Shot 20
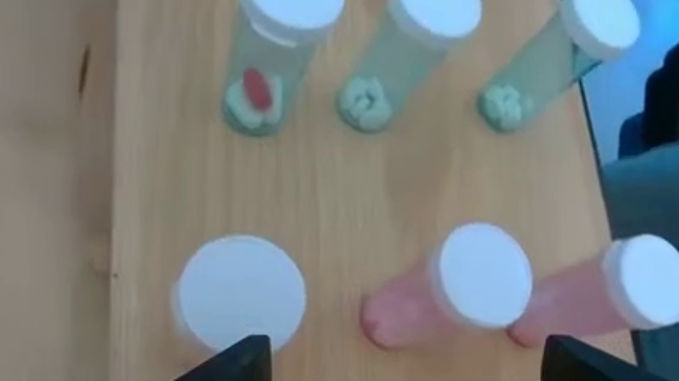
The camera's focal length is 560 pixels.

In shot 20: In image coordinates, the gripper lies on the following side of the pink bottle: left.
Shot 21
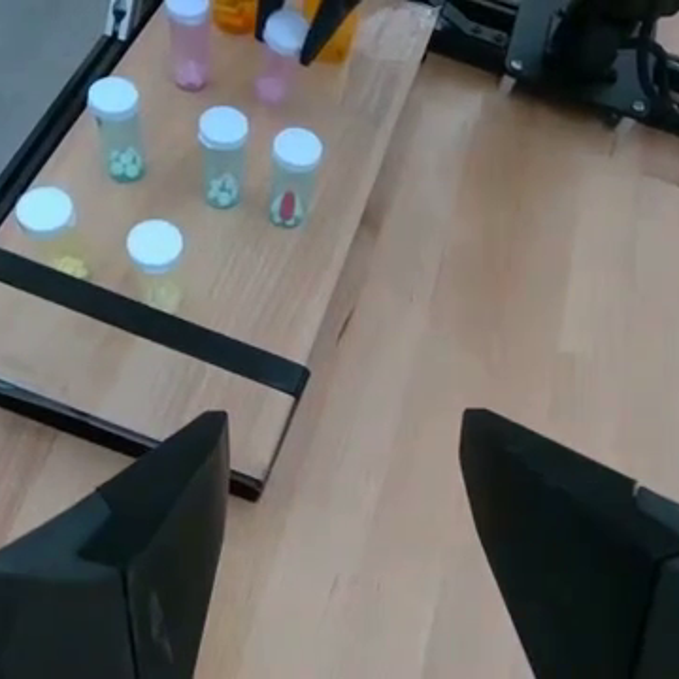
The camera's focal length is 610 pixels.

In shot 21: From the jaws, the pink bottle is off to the left as seen in the photo.
